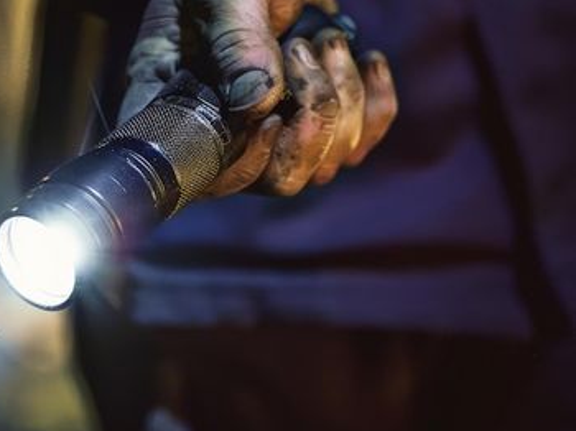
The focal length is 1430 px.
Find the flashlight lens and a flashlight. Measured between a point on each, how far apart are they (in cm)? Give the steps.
Flashlight lens: pixel (38, 260), depth ≈ 49.1 cm
Flashlight: pixel (127, 180), depth ≈ 46.2 cm
Gap across the image ≈ 4.3 cm
Depth gap = 49.1 − 46.2 = 2.9 cm
Straight-line distance = √(gap across the image² + depth gap²) = √(4.3² + 2.9²) = 5.2 cm
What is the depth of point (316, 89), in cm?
51.9
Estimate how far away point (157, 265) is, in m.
0.679
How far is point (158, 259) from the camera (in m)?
0.680
